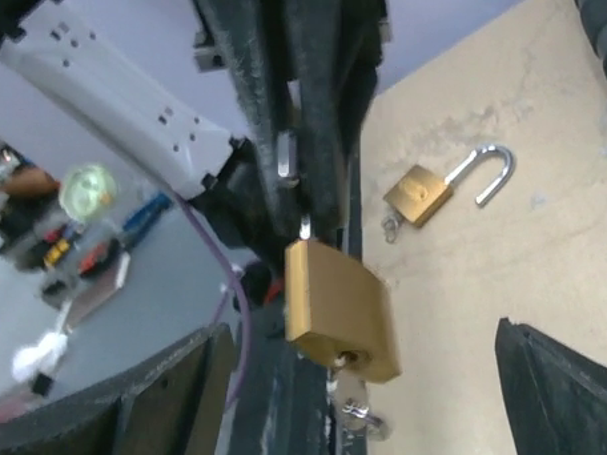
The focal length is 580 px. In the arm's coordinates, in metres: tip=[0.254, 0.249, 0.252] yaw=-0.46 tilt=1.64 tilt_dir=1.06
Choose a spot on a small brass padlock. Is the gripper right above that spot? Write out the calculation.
Small brass padlock: at (419, 193)
Going straight down, the gripper lands at: (379, 346)
Gap right in the image ≈ -0.086 m, after correcting for the viewing angle (in raw pixels, the point is right of the landing spot)
Gap up in the image ≈ 0.355 m
Image right, in the arm's axes = (cos(yaw), sin(yaw)) = (cos(-0.46), sin(-0.46)) = (0.896, -0.444)
Image up, in the arm's axes = (-sin(yaw), cos(yaw)) = (0.444, 0.896)
Move = gap right * image right + gap up * image up = -0.086 * (0.896, -0.444) + 0.355 * (0.444, 0.896) = (0.081, 0.356) m
Goal = tip + move = (0.254, 0.249) + (0.081, 0.356) = (0.335, 0.605) m
Distance to move = sqrt(0.081^2 + 0.356^2) = 0.365 m
Lined up (within 0.02 m)? 0.365 >= 0.02, so no
